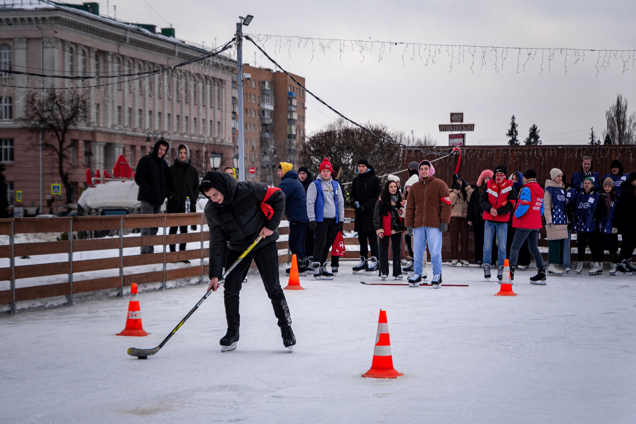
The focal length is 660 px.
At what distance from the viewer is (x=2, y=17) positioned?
45.5m

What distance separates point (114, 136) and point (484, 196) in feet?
154

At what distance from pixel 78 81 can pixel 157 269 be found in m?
38.9

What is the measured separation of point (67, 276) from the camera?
350 inches

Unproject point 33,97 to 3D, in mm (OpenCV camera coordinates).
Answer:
(-15718, -6364, 36438)

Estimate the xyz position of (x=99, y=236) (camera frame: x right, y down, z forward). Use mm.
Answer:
(-3546, 399, 10688)

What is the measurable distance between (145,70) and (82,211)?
2681 centimetres

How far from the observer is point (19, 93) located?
145ft

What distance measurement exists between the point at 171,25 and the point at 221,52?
17.0 meters

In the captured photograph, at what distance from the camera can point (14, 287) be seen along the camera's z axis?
26.2 ft

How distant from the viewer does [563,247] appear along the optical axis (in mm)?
13438

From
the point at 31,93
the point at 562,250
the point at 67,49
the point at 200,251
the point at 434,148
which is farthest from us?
the point at 67,49

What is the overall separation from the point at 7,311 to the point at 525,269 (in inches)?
393

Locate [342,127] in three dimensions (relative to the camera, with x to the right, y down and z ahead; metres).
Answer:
(1.72, -6.03, 46.75)

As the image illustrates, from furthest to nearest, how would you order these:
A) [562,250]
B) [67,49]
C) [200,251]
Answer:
[67,49] → [562,250] → [200,251]

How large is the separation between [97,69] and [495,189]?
153 feet

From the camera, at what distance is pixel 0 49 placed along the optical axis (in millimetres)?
46250

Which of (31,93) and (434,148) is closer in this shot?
(434,148)

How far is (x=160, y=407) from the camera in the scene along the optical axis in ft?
14.1

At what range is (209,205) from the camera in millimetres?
5980

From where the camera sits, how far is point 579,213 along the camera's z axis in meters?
12.9

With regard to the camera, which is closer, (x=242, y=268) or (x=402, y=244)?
(x=242, y=268)

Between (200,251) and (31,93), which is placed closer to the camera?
(200,251)
